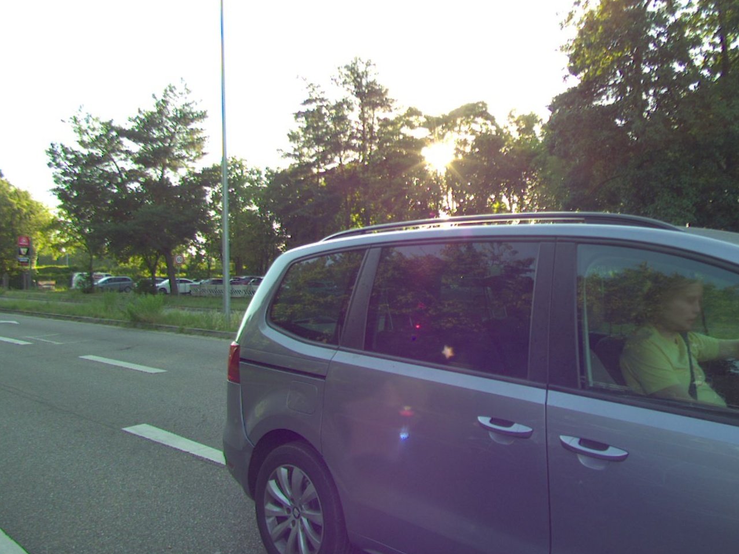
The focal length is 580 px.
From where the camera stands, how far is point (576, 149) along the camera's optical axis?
19.8m

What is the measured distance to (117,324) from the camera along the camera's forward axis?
17838mm

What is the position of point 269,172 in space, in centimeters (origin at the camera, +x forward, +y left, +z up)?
(5802, 974, 1006)

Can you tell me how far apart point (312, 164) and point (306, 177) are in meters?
1.30

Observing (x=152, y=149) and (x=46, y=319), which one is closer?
(x=46, y=319)

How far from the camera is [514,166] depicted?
46578 millimetres

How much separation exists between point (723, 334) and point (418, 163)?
4604 cm

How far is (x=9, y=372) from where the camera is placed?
9641mm

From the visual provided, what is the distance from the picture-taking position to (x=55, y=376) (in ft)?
30.3

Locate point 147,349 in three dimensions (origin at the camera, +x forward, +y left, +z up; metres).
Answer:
(12.10, 4.44, -1.43)

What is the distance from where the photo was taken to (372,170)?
158 feet

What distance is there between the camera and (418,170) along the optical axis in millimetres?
46593

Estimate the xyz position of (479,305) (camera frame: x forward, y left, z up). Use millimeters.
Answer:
(2170, -420, -104)

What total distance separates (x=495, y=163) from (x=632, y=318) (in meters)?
43.5

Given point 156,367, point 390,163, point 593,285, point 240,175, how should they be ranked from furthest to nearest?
1. point 240,175
2. point 390,163
3. point 156,367
4. point 593,285

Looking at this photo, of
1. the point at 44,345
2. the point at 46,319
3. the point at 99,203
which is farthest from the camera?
the point at 99,203

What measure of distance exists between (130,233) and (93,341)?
25324mm

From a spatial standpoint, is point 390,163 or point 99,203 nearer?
point 99,203

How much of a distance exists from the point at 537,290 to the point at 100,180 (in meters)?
42.4

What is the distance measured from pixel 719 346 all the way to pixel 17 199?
83.4 metres

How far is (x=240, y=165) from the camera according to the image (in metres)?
71.3

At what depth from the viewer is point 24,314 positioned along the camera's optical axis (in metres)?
23.4

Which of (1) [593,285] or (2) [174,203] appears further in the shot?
(2) [174,203]
